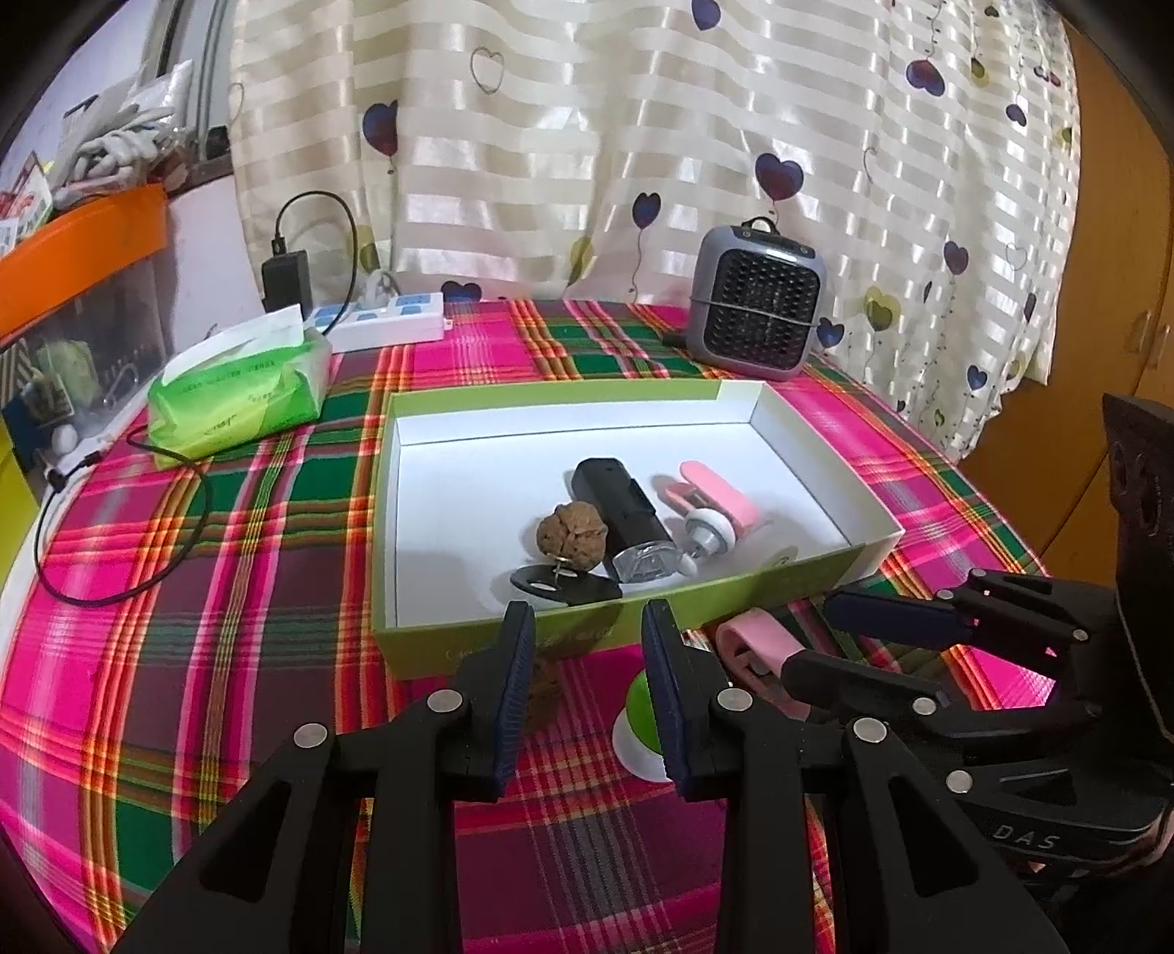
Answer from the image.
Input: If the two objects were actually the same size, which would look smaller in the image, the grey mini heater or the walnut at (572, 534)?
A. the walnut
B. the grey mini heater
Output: B.
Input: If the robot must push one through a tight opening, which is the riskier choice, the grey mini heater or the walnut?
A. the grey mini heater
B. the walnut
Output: A.
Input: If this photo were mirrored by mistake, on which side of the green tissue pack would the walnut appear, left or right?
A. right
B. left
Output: B.
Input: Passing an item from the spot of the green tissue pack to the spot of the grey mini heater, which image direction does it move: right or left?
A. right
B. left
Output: A.
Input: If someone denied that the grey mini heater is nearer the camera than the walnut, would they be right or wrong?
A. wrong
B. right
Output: B.
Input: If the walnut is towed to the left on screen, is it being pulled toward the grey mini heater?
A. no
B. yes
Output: A.
